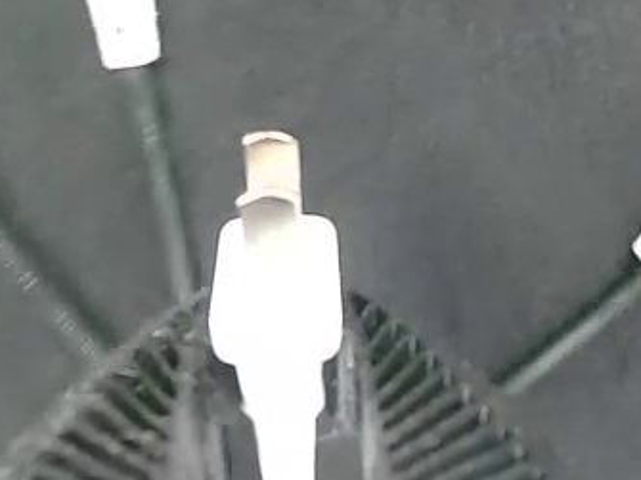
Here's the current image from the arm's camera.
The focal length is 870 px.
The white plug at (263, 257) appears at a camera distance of 12 cm.
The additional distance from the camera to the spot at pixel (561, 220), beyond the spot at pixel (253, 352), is 8 cm.
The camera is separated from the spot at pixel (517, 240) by 20 cm.
